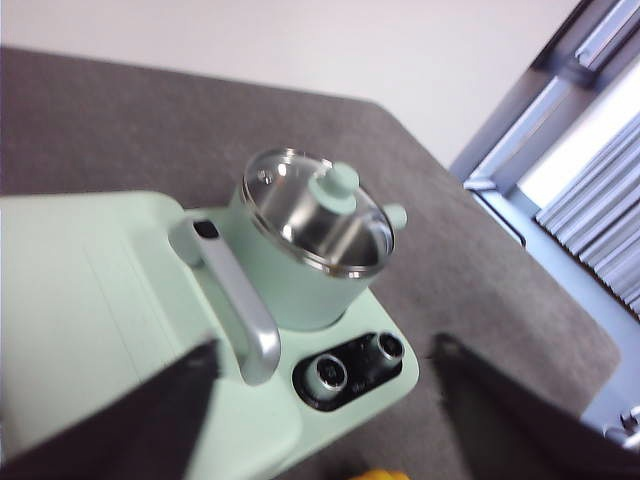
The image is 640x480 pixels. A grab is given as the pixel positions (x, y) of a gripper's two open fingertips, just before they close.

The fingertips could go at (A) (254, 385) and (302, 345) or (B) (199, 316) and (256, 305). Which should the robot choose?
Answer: B

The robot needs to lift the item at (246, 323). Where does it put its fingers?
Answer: [[187, 321], [261, 292]]

